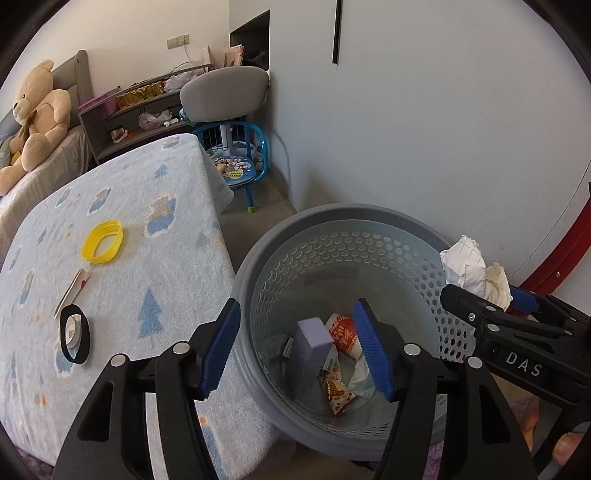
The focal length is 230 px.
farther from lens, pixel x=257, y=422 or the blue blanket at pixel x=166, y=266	the blue blanket at pixel x=166, y=266
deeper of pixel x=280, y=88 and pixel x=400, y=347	pixel x=280, y=88
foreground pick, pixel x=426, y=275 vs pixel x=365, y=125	pixel x=426, y=275
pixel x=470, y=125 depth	19.6 cm
